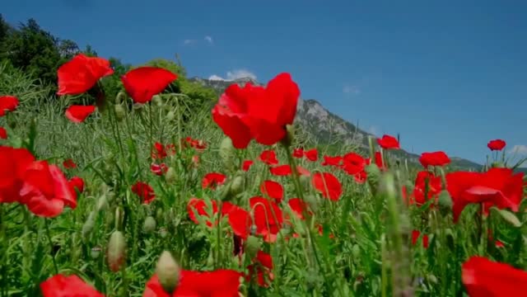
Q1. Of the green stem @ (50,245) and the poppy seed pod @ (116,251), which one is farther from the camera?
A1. the green stem

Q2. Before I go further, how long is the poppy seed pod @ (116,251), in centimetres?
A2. around 2.8 cm

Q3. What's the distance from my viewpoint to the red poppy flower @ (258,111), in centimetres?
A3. around 53.1 cm

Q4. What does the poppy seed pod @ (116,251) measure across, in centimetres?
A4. around 1.2 cm

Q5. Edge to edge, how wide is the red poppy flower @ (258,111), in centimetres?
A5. around 5.7 cm

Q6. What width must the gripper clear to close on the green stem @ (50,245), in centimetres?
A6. around 0.2 cm

